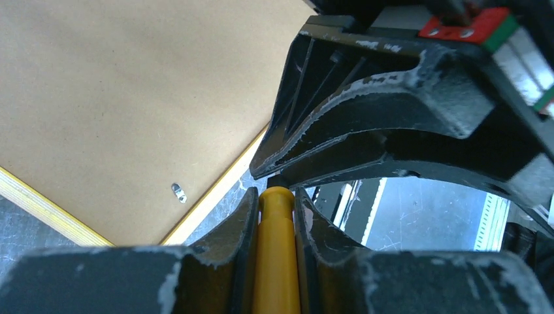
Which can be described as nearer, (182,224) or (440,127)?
(440,127)

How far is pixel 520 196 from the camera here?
81 millimetres

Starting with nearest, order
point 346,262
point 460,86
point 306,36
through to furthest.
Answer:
1. point 346,262
2. point 460,86
3. point 306,36

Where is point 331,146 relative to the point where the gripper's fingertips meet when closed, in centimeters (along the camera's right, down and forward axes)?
(2.7, -2.4, -0.8)

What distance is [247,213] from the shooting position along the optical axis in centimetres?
10.4

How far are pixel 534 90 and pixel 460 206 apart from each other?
0.64 m

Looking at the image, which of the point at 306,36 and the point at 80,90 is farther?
the point at 80,90

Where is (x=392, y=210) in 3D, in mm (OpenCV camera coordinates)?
(196, 92, 496)

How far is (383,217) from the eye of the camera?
485 mm

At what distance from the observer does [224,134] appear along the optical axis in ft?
1.12

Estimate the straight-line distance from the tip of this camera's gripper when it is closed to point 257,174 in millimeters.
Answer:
16

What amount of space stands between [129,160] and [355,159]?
9.78 inches

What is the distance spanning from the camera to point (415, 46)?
0.213 feet

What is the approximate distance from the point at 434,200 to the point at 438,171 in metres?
0.52

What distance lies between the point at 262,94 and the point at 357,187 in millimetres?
212

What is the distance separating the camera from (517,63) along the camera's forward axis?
0.198ft

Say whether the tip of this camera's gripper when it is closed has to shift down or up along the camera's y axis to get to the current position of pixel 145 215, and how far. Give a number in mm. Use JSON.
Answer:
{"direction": "down", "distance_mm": 42}

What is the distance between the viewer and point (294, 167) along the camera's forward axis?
159 mm

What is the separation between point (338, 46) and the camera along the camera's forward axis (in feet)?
0.35

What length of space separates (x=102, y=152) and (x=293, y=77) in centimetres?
22.6

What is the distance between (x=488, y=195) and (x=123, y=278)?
2.606ft

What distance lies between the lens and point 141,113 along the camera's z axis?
0.29 m

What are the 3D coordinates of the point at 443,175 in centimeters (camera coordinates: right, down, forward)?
(6.0, 0.6, 10.3)

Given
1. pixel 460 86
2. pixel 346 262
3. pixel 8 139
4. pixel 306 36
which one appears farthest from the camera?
pixel 8 139

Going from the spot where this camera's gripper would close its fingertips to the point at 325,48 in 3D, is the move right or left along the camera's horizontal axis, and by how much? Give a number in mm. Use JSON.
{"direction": "right", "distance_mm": 21}

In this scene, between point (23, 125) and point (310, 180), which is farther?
point (23, 125)

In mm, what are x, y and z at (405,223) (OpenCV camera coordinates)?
(226, 119, 513)
